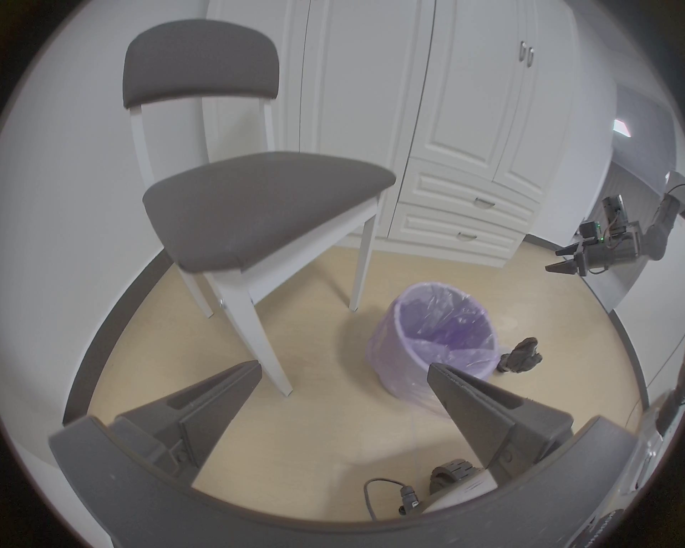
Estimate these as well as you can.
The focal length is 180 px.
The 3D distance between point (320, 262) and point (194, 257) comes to 69.7 cm.
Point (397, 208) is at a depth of 73.5 cm.
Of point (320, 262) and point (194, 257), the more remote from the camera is point (320, 262).
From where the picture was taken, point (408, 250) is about 88.6 cm away.
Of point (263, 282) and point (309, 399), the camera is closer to point (263, 282).
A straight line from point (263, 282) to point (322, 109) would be 64.3 cm long.
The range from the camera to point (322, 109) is 49.1 cm.
